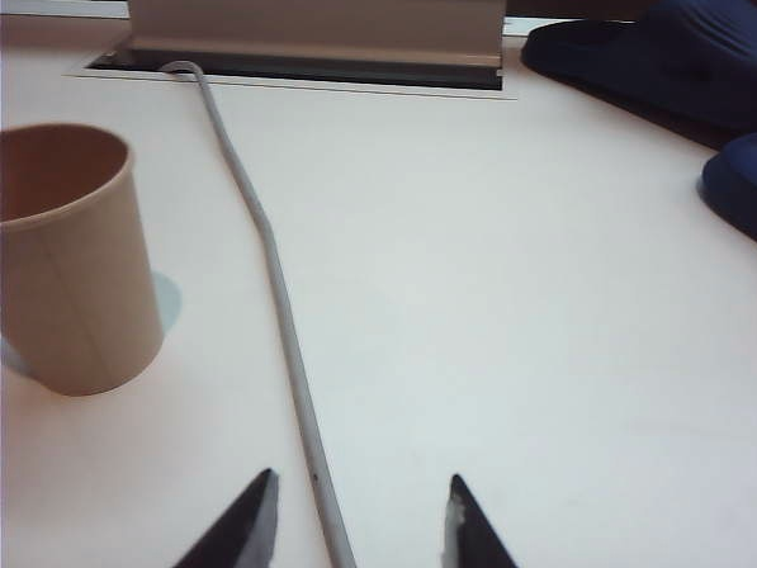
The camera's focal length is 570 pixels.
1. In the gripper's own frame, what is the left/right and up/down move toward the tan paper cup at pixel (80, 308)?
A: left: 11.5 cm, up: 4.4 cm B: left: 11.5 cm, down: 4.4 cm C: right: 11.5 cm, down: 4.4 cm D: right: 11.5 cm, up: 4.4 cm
B
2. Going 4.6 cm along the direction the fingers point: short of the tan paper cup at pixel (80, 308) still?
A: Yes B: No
A
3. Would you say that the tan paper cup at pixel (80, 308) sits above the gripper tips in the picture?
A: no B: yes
B
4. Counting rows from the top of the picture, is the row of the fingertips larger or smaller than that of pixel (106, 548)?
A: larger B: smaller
B
